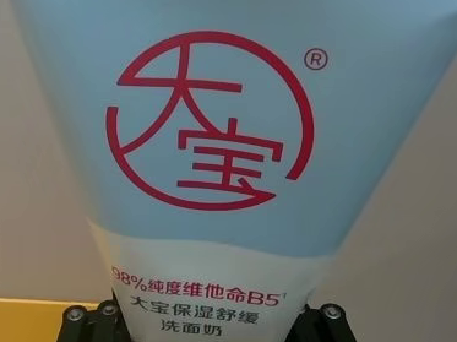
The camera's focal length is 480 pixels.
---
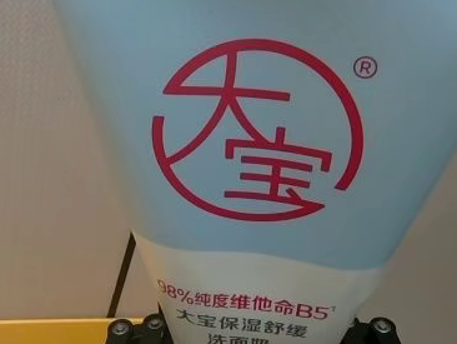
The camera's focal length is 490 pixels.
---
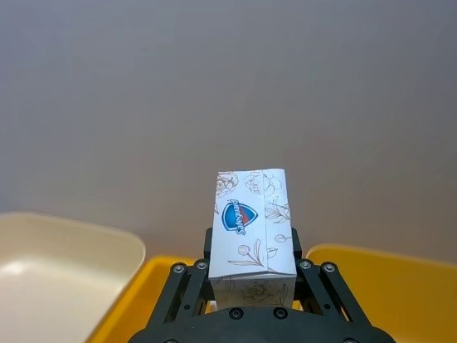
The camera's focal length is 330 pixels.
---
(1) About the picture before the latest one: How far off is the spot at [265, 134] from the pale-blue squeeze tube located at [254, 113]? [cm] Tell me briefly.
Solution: About 0.5 centimetres, straight-line.
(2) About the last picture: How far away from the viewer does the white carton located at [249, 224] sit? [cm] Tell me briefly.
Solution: It's roughly 14.8 centimetres from the lens.
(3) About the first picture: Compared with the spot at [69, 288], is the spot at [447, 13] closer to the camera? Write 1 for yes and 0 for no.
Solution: 1
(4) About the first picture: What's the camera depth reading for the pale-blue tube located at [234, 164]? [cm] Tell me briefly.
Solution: That's 9.0 centimetres.
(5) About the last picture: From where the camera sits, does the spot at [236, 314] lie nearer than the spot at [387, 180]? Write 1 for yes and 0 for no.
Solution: 1
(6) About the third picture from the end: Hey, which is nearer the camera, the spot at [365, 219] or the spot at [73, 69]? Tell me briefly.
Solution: The spot at [73, 69] is in front.
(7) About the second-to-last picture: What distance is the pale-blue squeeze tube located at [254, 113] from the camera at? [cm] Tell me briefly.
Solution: Approximately 8.2 centimetres.
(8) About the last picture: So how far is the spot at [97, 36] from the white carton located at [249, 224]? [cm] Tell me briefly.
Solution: That's roughly 28.5 centimetres.
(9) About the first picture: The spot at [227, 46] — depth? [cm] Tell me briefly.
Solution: Roughly 7.6 centimetres.
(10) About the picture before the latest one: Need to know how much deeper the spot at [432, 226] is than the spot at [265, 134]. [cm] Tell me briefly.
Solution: Estimated 19.7 centimetres.
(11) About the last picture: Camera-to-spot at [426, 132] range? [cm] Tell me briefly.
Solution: It's about 29.0 centimetres away.
